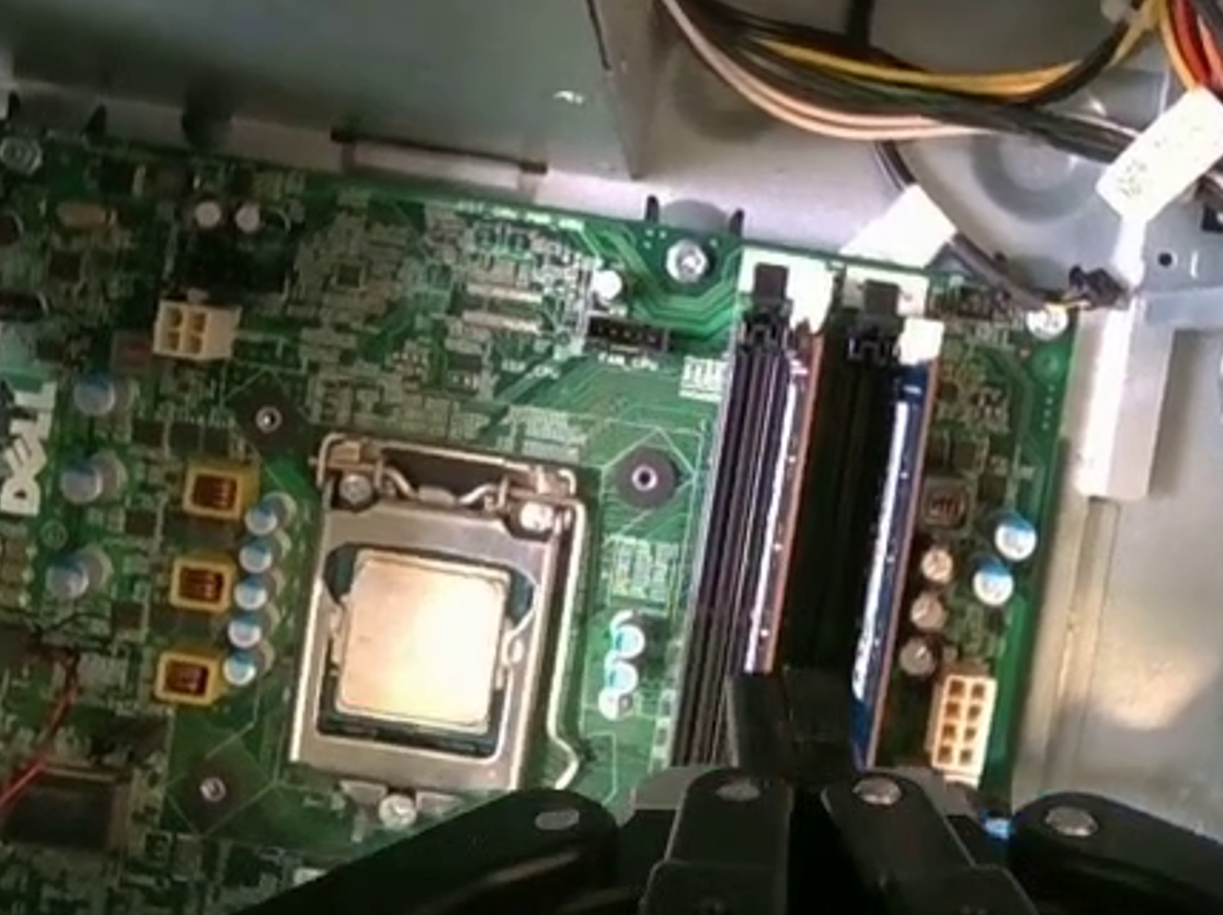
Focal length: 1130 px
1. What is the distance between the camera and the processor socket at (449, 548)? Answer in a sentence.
I'd say 21.8 centimeters.
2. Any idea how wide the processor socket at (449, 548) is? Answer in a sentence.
It's about 4.7 centimeters across.
